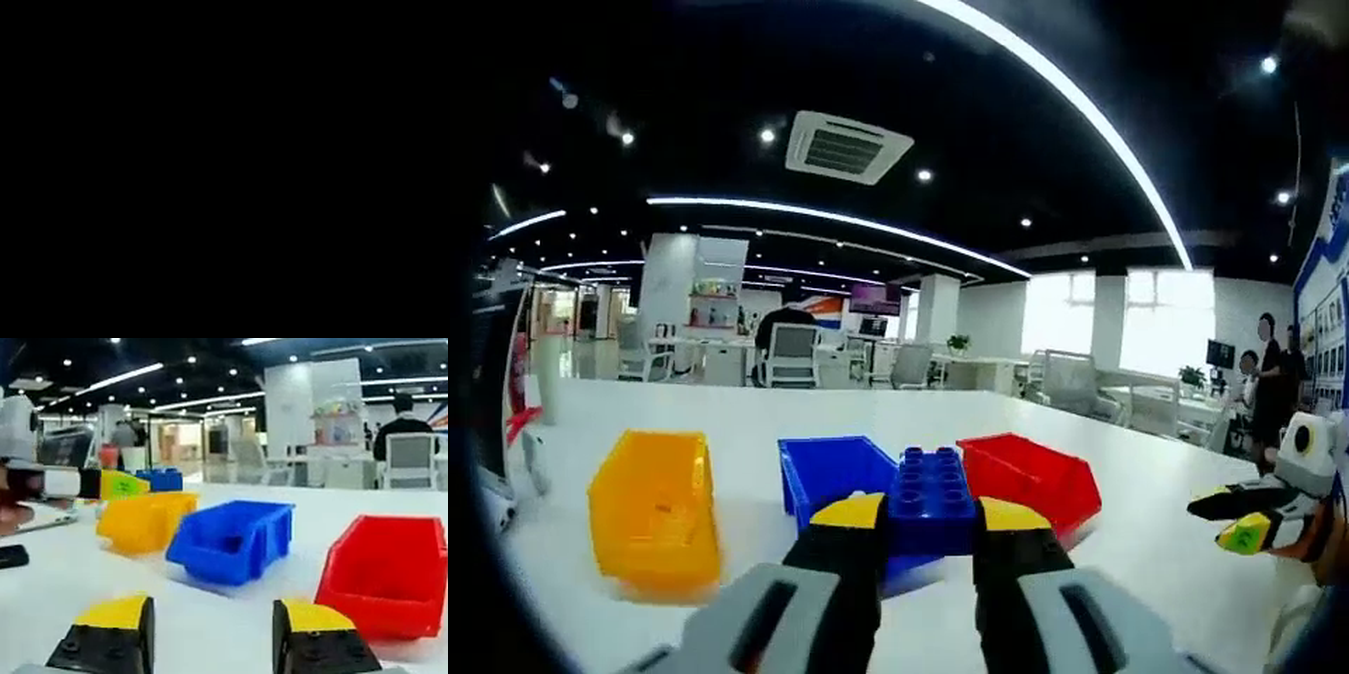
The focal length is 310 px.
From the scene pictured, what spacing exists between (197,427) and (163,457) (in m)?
0.75

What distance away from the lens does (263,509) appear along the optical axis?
1.626ft

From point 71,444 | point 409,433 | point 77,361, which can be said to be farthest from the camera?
point 77,361

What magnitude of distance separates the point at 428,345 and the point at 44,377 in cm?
673.6

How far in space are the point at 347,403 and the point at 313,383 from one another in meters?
0.59

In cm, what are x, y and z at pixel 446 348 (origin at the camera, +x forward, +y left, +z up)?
(365.4, -384.3, 245.2)

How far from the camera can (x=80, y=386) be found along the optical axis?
469.8 cm

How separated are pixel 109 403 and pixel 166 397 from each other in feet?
3.48

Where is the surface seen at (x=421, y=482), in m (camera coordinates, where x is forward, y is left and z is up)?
(2.245, -1.703, 0.139)

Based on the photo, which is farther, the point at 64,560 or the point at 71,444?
the point at 71,444

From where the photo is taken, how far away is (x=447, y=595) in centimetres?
27.5

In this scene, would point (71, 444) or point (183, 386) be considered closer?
point (71, 444)

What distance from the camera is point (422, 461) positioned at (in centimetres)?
219.4

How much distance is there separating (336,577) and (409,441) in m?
2.46

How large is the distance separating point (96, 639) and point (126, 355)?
517.6 centimetres

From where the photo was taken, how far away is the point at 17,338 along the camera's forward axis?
3.13 m

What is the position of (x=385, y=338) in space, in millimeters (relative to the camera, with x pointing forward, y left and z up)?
(3835, -2624, 2543)

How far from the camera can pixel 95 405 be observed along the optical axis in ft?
16.14

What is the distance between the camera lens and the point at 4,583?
0.33m

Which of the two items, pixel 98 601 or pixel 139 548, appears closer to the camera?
pixel 98 601

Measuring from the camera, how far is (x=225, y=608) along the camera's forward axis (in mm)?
325

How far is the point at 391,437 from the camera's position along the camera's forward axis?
7.310 ft

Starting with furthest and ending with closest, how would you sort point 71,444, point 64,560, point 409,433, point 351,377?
point 351,377 → point 409,433 → point 71,444 → point 64,560
